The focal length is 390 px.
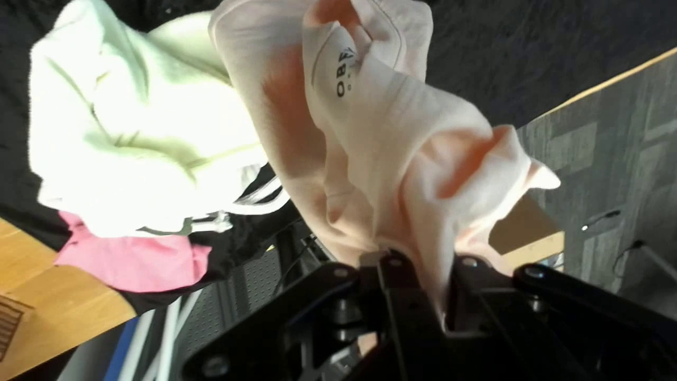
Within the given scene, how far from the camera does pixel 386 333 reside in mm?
102

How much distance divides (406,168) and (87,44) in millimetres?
262

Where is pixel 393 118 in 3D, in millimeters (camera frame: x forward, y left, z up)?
(151, -21, 29)

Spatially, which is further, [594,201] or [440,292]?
[594,201]

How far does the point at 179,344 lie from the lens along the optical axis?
1.278 meters

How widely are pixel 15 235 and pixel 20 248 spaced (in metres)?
0.023

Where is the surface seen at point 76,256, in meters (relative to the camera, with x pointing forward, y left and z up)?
(0.495, 0.336, -0.081)

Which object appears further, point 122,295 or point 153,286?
point 122,295

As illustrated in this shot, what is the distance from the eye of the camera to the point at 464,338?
0.311 ft

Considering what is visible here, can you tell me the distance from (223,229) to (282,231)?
0.079 meters

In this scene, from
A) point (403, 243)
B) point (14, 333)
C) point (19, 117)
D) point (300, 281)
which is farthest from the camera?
point (14, 333)

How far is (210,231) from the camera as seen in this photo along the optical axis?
533 mm

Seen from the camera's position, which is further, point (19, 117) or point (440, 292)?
point (19, 117)

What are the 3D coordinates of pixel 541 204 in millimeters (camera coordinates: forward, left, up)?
(2089, -1081, -62)

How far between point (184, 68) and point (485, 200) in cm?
29.2

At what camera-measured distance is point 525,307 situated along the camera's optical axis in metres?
0.097

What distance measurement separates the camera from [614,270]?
2.708 metres

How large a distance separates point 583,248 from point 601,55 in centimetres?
237.0

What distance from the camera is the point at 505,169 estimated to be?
0.143 meters

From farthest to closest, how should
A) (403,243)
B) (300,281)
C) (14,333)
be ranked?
(14,333) > (403,243) > (300,281)

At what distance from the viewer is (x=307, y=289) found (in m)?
0.111

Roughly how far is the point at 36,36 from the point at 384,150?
378 millimetres

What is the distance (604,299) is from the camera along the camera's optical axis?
0.108m
